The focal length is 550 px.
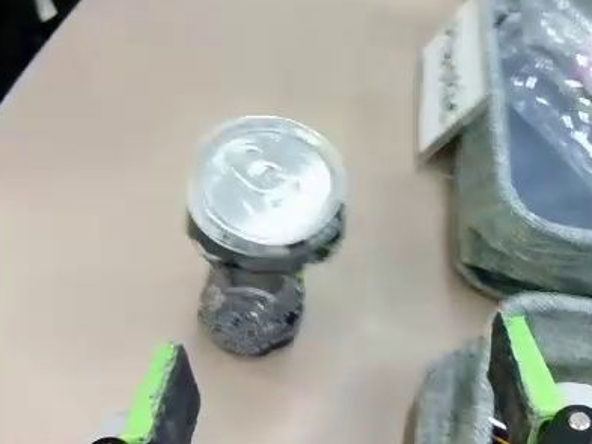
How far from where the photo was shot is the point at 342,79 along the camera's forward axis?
0.403 m

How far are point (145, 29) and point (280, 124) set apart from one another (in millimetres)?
278

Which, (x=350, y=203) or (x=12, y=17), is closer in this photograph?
(x=350, y=203)

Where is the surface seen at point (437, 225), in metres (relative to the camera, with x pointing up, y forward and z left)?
(-0.002, 0.338, -0.089)

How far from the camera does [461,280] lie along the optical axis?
0.317 meters

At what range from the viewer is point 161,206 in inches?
12.95

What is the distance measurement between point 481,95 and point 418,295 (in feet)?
0.408

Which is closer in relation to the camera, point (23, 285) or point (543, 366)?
point (543, 366)

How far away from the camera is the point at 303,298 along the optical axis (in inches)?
11.92

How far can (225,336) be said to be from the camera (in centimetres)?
26.5

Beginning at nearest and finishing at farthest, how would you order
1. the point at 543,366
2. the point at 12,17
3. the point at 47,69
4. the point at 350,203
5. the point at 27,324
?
the point at 543,366 < the point at 27,324 < the point at 350,203 < the point at 47,69 < the point at 12,17

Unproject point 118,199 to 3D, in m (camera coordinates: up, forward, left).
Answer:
(0.014, 0.330, 0.111)

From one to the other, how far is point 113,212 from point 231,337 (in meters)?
0.118

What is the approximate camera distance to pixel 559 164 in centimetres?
36.1

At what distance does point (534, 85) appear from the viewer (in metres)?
0.398

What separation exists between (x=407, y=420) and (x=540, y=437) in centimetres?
19.2

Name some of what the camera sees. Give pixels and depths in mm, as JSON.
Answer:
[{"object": "black can", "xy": [265, 228], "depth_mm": 181}]

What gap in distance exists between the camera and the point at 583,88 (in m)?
0.386
